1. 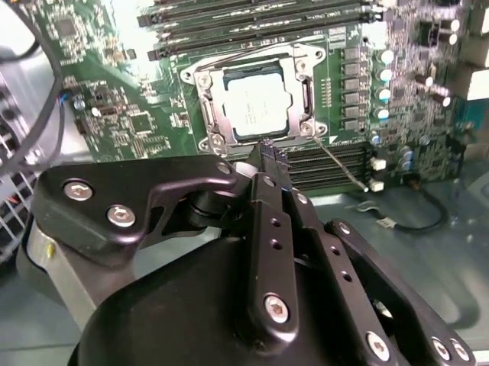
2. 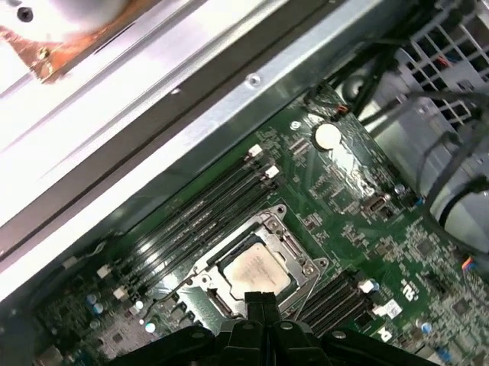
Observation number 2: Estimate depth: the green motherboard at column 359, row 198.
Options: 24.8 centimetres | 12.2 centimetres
24.8 centimetres

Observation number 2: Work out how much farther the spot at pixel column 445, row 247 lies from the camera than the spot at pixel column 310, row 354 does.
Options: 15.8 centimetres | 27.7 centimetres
15.8 centimetres

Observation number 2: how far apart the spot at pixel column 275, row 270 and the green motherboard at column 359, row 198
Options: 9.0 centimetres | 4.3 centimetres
9.0 centimetres

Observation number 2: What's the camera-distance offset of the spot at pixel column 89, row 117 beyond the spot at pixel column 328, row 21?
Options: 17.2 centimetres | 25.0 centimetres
17.2 centimetres

